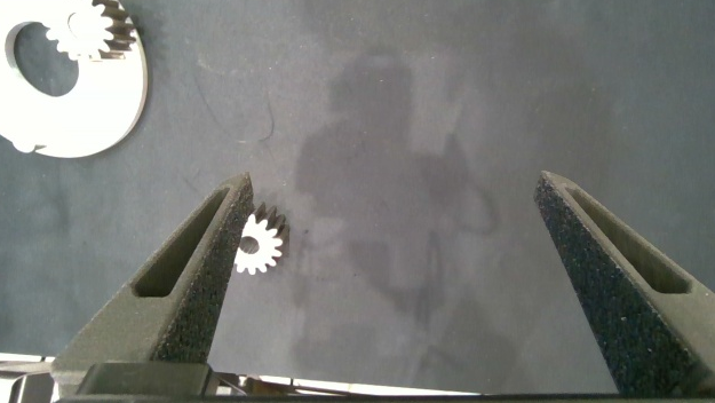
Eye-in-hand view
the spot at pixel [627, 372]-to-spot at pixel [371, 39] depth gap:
181 mm
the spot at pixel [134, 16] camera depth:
260 mm
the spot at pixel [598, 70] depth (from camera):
265 mm
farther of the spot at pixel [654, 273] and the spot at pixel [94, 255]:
The spot at pixel [94, 255]
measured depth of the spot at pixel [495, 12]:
255 mm
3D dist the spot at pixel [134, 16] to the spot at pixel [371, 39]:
168 mm
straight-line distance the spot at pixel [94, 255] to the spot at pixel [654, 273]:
382 mm
